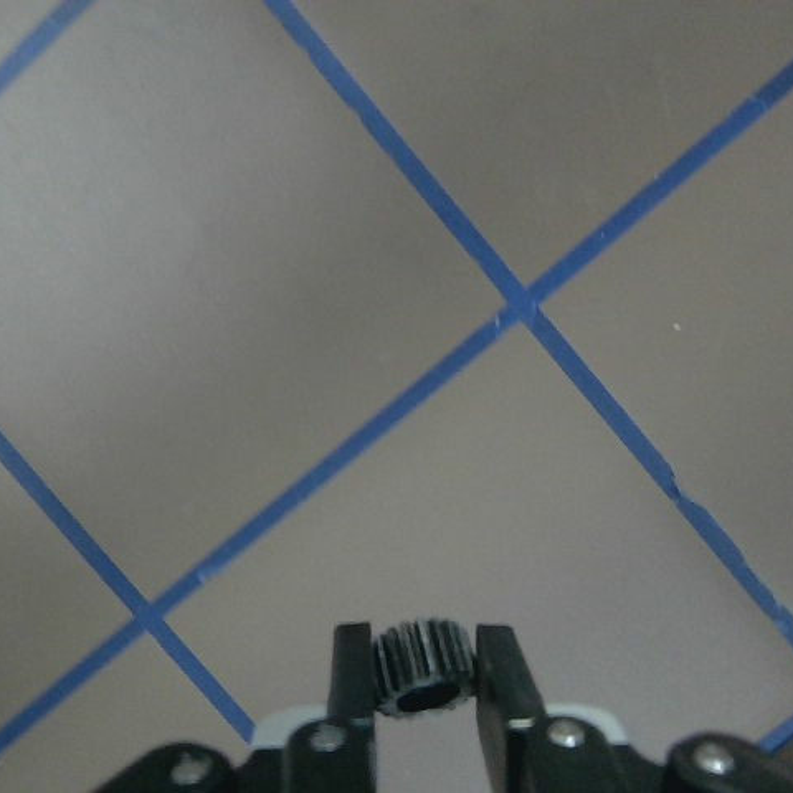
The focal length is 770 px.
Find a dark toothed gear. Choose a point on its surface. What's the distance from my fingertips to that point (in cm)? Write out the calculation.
Where the fingertips would meet: pixel (423, 673), depth: about 16.0 cm
Dark toothed gear: pixel (423, 656), depth: about 14.2 cm
Forward = object depth - fingertip depth = 14.2 - 16.0 = -1.8 cm
Right of the fingertips: about -0.1 cm
Down from the fingertips: about -1.0 cm
Total distance = sqrt(forward^2 + right^2 + down^2) = sqrt((-1.8)^2 + (-0.1)^2 + (-1.0)^2) = 2.1 cm
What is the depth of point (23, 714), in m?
0.40
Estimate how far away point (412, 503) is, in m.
0.37
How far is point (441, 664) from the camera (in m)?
0.14
